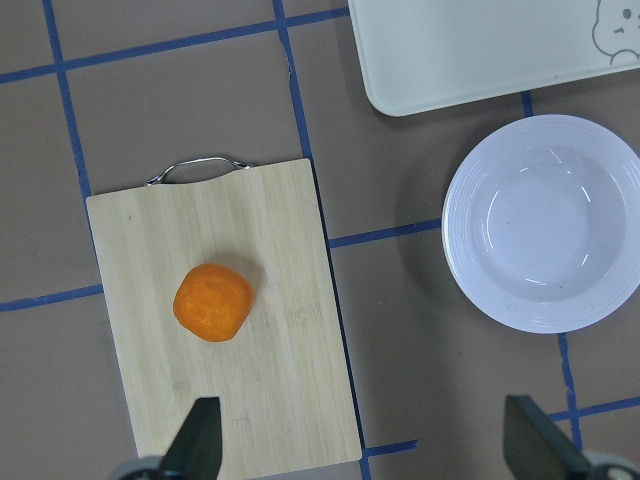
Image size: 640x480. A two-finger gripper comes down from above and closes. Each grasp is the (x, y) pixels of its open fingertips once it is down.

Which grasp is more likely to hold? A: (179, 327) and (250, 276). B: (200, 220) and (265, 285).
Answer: A

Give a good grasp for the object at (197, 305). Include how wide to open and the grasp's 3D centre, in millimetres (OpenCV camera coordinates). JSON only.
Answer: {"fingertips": [[183, 267], [246, 334]], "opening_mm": 90, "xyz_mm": [-106, 59, 458]}

